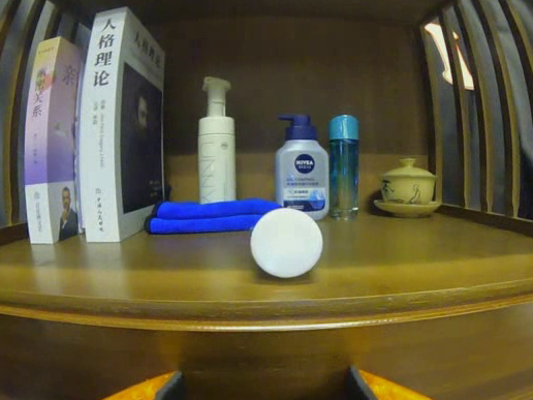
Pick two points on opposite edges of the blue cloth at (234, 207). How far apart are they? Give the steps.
Physical span ≈ 12.7 cm
Opposite edges: (155, 211), (280, 206)
Span in the image = √((280 − 155)² + (211 − 206)²) = 125 px
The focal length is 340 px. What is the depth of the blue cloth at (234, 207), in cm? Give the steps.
Distance = focal length × physical span ÷ span in the image = 340 × 12.7 ÷ 125 = 34.5 cm
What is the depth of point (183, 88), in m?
0.46
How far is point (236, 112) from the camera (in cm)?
47.0
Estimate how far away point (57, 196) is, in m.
0.28
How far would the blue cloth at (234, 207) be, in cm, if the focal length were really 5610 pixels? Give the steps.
Distance = focal length × physical span ÷ span in the image = 5610 × 12.7 ÷ 125 = 570.0 cm
